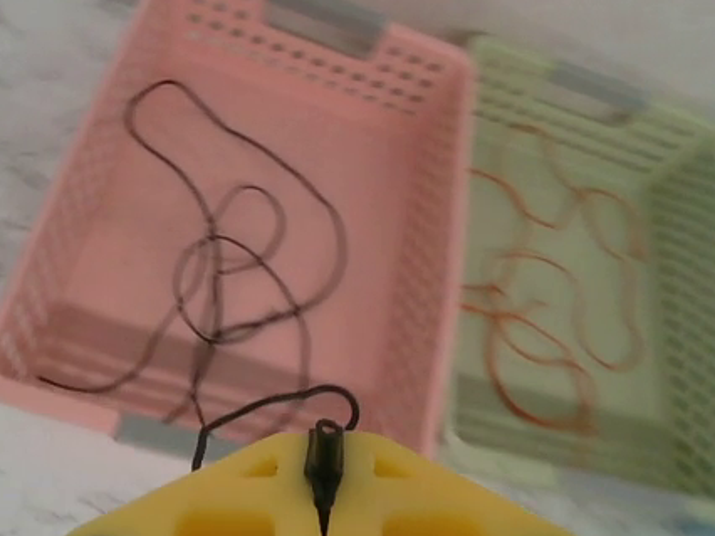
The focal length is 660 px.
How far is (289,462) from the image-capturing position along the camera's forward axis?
0.267ft

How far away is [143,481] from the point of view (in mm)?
343

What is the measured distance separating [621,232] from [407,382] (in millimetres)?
263

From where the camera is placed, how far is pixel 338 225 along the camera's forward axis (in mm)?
444

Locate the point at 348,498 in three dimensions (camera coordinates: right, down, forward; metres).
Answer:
(-0.001, 0.026, 0.074)

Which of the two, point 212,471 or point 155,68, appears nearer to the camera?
point 212,471

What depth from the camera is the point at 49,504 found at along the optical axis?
322 mm

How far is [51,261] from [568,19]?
1.206 feet

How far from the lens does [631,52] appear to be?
47.1 cm

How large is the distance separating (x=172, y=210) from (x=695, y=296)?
14.39 inches

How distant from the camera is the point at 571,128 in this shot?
0.514m

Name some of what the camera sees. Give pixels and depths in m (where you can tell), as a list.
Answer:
- pink basket (54, 264): 0.330 m
- black cable (225, 273)

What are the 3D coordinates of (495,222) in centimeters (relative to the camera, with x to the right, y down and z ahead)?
(10.2, -3.4, 49.4)

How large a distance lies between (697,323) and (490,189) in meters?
0.171

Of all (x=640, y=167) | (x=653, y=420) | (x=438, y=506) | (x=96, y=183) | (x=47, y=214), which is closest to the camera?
(x=438, y=506)

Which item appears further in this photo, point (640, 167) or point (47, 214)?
point (640, 167)

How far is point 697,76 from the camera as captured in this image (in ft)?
1.572

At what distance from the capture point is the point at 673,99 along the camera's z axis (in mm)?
501
